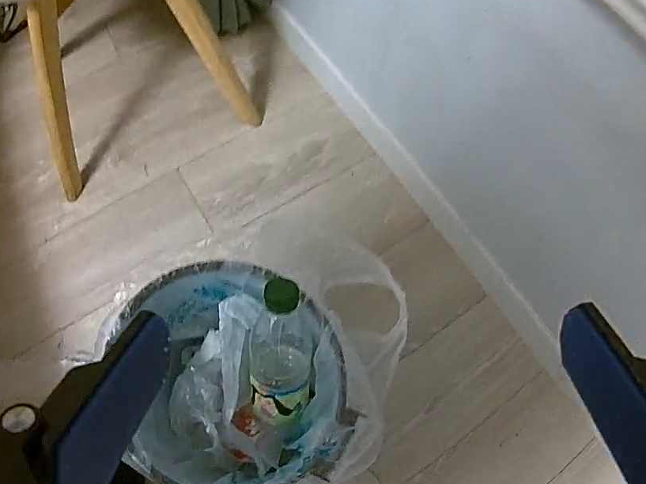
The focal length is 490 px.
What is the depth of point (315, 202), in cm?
85.7
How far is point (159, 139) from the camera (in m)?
0.881
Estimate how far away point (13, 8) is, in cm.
101.8
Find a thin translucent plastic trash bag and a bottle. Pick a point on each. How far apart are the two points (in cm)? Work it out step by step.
Thin translucent plastic trash bag: pixel (199, 443), depth ~ 42.5 cm
Bottle: pixel (282, 353), depth ~ 46.2 cm
Offset in the image plane ~ 12.9 cm
Depth offset = 46.2 - 42.5 = 3.7 cm
Straight-line distance = sqrt(offset in the image plane**2 + depth offset**2) = sqrt(12.9**2 + 3.7**2) = 13.4 cm
